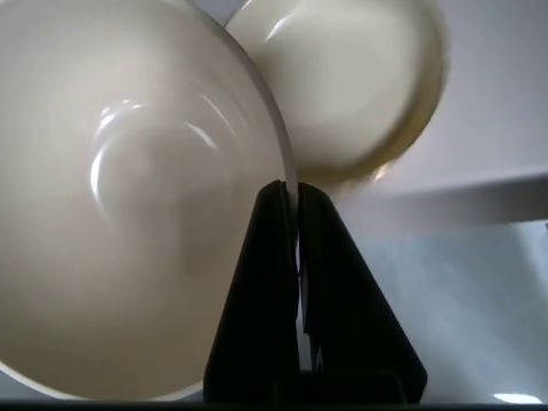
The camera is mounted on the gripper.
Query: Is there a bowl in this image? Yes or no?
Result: yes
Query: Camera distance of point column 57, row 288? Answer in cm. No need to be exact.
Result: 18 centimetres
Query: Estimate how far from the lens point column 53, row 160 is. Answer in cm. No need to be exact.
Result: 19 centimetres
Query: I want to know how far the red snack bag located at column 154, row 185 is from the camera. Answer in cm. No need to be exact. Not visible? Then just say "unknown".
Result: unknown
